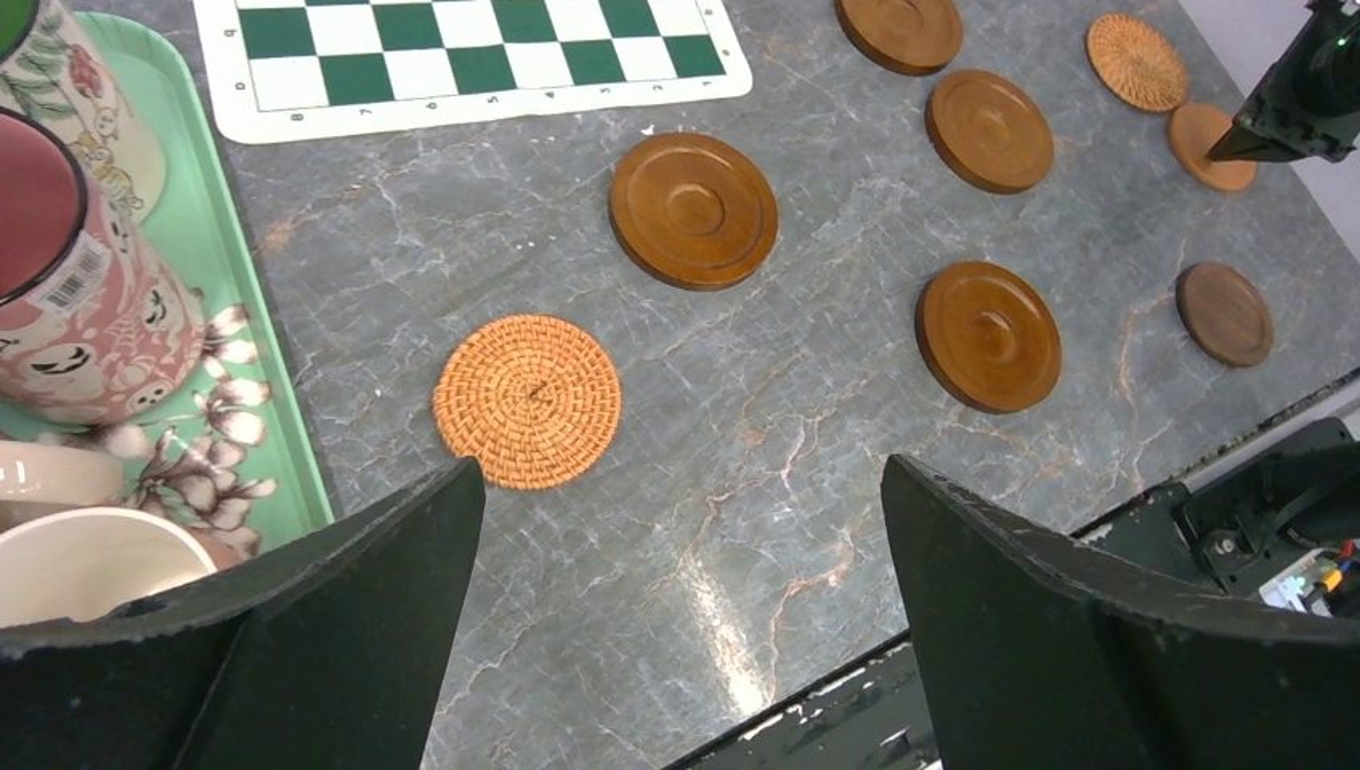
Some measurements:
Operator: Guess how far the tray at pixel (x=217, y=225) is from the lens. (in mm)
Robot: That's 360 millimeters.
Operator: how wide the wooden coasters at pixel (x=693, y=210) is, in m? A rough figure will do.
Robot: Looks like 0.11 meters.
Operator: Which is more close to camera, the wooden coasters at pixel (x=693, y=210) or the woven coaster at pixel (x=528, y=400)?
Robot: I'd say the woven coaster.
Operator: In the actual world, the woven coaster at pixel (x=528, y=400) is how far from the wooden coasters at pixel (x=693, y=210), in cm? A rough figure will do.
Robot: Best guess: 16 centimeters.
